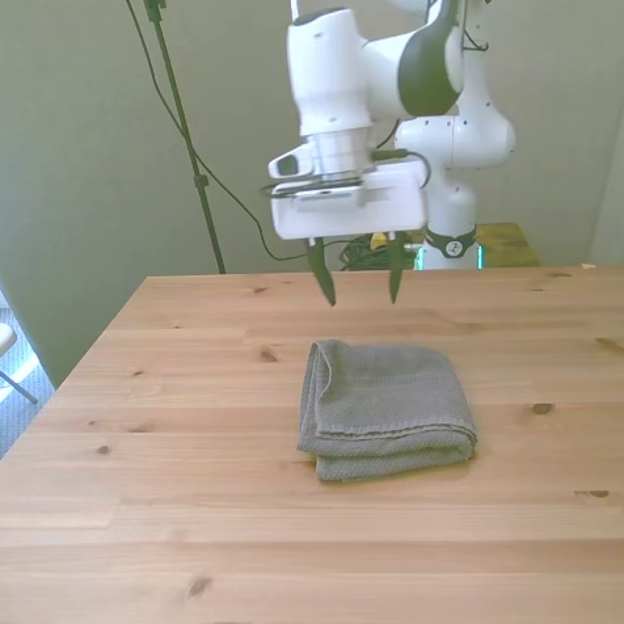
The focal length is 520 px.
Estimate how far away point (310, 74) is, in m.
0.57
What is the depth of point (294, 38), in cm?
57.1
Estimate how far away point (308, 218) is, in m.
0.67
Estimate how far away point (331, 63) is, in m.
0.57
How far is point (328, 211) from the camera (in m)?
0.66
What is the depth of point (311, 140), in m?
0.60
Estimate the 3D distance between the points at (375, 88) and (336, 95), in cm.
7.1
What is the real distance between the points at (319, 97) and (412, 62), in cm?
11.4
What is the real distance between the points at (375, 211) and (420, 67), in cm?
16.9
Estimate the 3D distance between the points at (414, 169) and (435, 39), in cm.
14.4
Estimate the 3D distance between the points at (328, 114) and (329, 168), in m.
0.06
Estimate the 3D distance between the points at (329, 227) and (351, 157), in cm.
9.7
